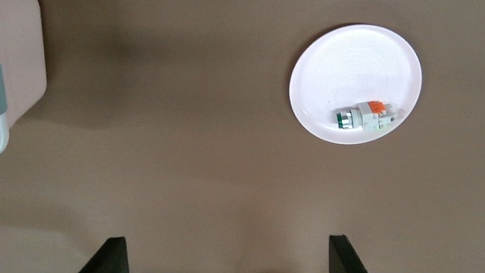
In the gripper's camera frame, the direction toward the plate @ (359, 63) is up.
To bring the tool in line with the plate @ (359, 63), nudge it right.
